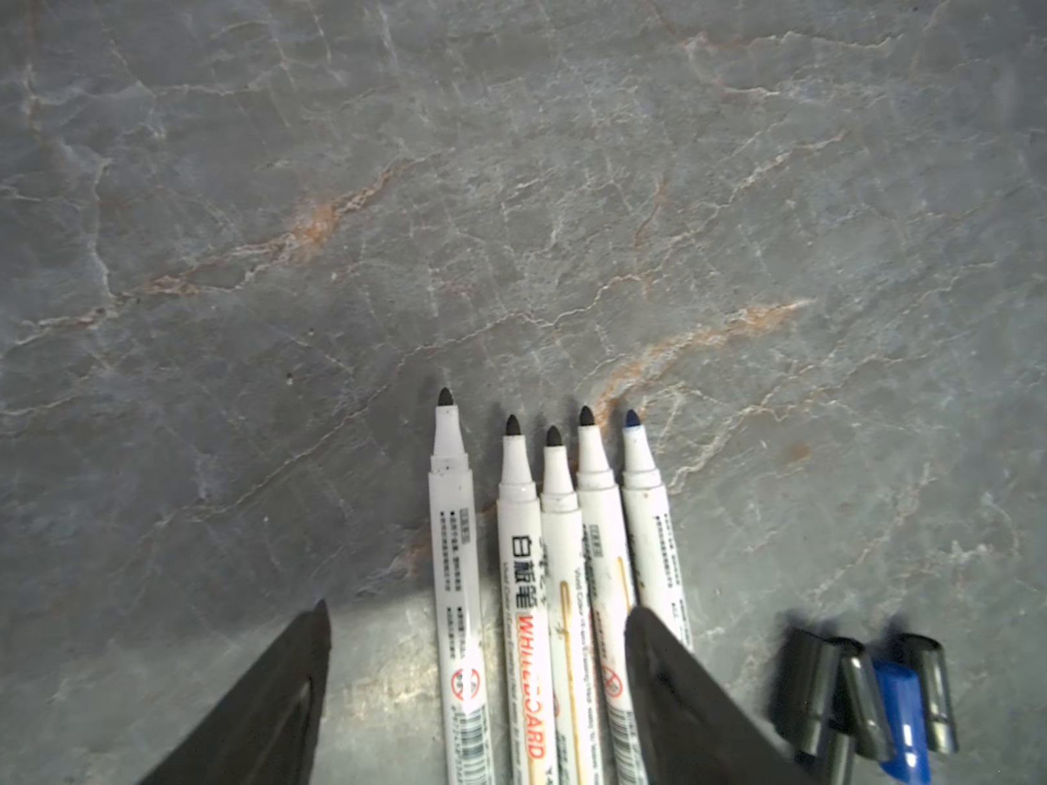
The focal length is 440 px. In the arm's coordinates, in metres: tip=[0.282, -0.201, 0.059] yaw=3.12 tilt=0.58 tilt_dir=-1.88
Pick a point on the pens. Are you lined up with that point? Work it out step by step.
Pens: at (550, 577)
Spot straight below the gripper: (434, 570)
Gap right in the image ≈ 0.038 m
Gap up in the image ≈ -0.003 m
Image right, in the arm's axes = (cos(yaw), sin(yaw)) = (cos(3.12), sin(3.12)) = (-1.000, 0.022)
Image up, in the arm's axes = (-sin(yaw), cos(yaw)) = (-0.022, -1.000)
Move = gap right * image right + gap up * image up = 0.038 * (-1.000, 0.022) + (-0.003) * (-0.022, -1.000) = (-0.038, 0.004) m
Goal = tip + move = (0.282, -0.201) + (-0.038, 0.004) = (0.244, -0.197) m
Length of the move = sqrt((-0.038)^2 + 0.004^2) = 0.038 m
Lined up (within 0.02 m)? 0.038 >= 0.02, so no
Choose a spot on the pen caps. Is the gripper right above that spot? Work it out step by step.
Pen caps: at (871, 694)
Spot straight below the gripper: (434, 570)
Gap right in the image ≈ 0.151 m
Gap up in the image ≈ -0.045 m
Image right, in the arm's axes = (cos(yaw), sin(yaw)) = (cos(3.12), sin(3.12)) = (-1.000, 0.022)
Image up, in the arm's axes = (-sin(yaw), cos(yaw)) = (-0.022, -1.000)
Move = gap right * image right + gap up * image up = 0.151 * (-1.000, 0.022) + (-0.045) * (-0.022, -1.000) = (-0.150, 0.048) m
Goal = tip + move = (0.282, -0.201) + (-0.150, 0.048) = (0.132, -0.153) m
Length of the move = sqrt((-0.150)^2 + 0.048^2) = 0.157 m
Lined up (within 0.02 m)? 0.157 >= 0.02, so no
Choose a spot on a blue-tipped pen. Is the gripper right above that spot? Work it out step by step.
Blue-tipped pen: at (642, 502)
Spot straight below the gripper: (434, 570)
Gap right in the image ≈ 0.067 m
Gap up in the image ≈ 0.019 m
Image right, in the arm's axes = (cos(yaw), sin(yaw)) = (cos(3.12), sin(3.12)) = (-1.000, 0.022)
Image up, in the arm's axes = (-sin(yaw), cos(yaw)) = (-0.022, -1.000)
Move = gap right * image right + gap up * image up = 0.067 * (-1.000, 0.022) + 0.019 * (-0.022, -1.000) = (-0.067, -0.018) m
Goal = tip + move = (0.282, -0.201) + (-0.067, -0.018) = (0.215, -0.219) m
Length of the move = sqrt((-0.067)^2 + (-0.018)^2) = 0.069 m
Lined up (within 0.02 m)? 0.069 >= 0.02, so no
